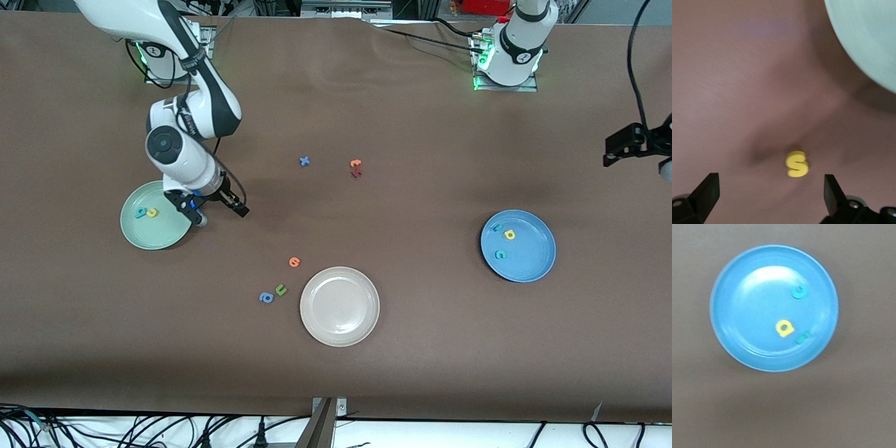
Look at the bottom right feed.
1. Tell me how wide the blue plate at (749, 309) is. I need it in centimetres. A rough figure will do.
Roughly 20 cm
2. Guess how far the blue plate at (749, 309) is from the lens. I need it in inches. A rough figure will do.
Roughly 22 in
